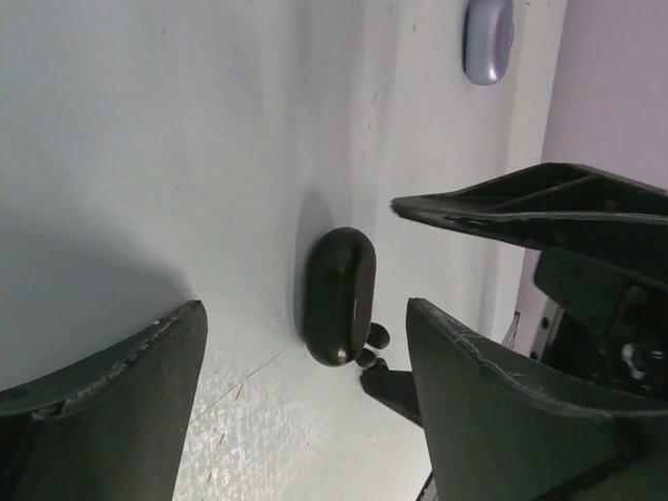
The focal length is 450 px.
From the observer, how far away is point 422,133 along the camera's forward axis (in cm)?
29.6

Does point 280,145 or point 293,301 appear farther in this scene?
point 293,301

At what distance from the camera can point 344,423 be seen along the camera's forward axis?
28.1 centimetres

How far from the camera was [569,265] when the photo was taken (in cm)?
20.6

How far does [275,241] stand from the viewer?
0.182 m

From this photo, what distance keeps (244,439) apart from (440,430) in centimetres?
10.8

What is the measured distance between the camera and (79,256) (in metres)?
0.111

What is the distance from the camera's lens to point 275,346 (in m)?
0.197

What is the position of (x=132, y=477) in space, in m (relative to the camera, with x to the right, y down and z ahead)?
(-0.041, 0.046, 0.088)

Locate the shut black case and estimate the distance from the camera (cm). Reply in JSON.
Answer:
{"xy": [340, 295], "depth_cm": 19.8}

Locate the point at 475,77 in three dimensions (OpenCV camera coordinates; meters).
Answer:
(0.104, -0.128, 0.339)

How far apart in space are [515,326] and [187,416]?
35.02 inches

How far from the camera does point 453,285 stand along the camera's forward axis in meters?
0.444

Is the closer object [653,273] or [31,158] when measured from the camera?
[31,158]

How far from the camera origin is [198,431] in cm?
16.4

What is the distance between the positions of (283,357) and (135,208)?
10.7cm

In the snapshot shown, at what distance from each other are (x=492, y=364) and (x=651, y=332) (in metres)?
0.133

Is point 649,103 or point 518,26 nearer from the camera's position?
point 518,26
